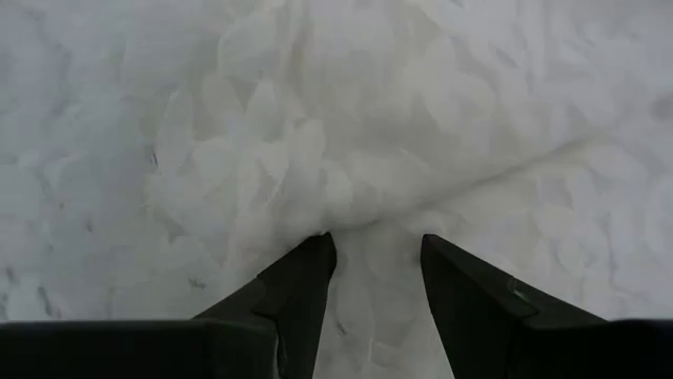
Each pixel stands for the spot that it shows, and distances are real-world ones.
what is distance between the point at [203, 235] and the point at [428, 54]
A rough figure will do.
9 cm
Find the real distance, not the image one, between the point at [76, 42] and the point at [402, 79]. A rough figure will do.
10 cm
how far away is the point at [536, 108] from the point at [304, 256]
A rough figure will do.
8 cm
